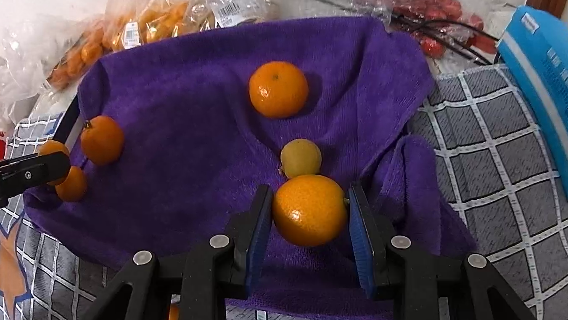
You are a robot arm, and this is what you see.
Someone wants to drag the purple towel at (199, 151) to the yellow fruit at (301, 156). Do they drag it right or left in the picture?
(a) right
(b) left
(a) right
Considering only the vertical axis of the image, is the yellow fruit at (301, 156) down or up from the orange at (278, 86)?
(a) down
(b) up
(a) down
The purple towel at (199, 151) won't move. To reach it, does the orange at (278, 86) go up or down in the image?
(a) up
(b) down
(b) down
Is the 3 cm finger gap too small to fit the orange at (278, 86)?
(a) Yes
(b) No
(a) Yes
